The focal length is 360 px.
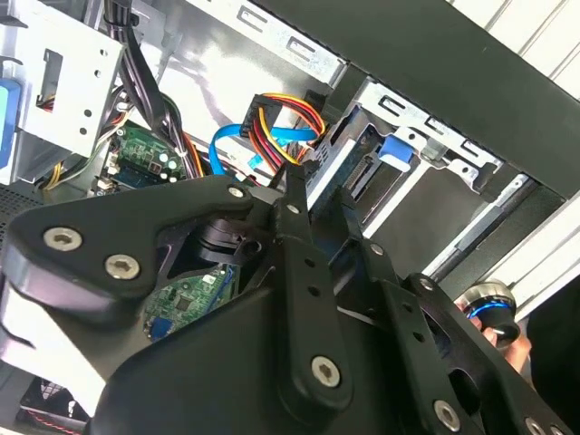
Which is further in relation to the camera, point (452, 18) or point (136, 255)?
point (452, 18)

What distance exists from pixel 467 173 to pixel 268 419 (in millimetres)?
169

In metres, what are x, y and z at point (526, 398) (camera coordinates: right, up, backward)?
(0.056, -0.043, -0.084)

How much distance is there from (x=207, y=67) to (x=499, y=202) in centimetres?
24.9

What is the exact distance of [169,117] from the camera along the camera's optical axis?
25.0cm

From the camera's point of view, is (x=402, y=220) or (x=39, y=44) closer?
(x=39, y=44)

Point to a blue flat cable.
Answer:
(212,152)

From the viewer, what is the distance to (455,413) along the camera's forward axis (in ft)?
0.218

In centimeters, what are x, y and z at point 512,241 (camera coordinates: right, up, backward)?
(11.9, -1.4, -18.9)

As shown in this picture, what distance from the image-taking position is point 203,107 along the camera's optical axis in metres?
0.327

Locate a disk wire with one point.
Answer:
[272, 114]

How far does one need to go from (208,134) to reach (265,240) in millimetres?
255

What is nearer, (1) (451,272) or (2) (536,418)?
(2) (536,418)

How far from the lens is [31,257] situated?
0.060m

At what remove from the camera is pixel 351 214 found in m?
0.142

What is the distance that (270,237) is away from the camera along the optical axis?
107mm

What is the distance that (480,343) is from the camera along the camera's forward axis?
9.9cm

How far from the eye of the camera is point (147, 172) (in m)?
0.339
